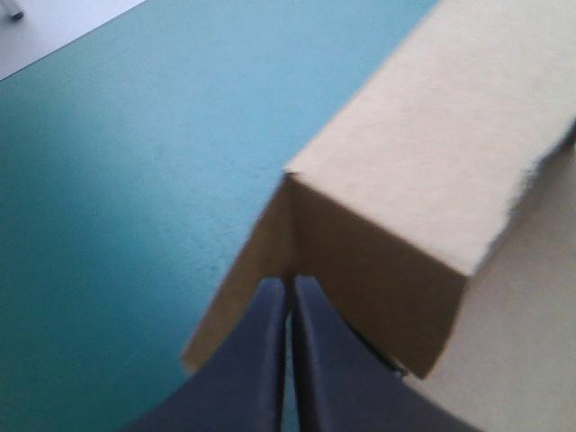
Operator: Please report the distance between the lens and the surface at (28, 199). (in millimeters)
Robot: About 405 millimeters.
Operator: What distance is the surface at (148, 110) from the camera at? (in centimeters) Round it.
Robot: Depth: 46 centimeters.
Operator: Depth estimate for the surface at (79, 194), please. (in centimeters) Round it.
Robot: Approximately 41 centimeters.
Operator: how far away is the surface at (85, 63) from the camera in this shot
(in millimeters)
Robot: About 488 millimeters from the camera.
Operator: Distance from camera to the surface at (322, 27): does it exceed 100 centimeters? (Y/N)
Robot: N
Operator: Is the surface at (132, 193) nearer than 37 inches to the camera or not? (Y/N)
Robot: Y
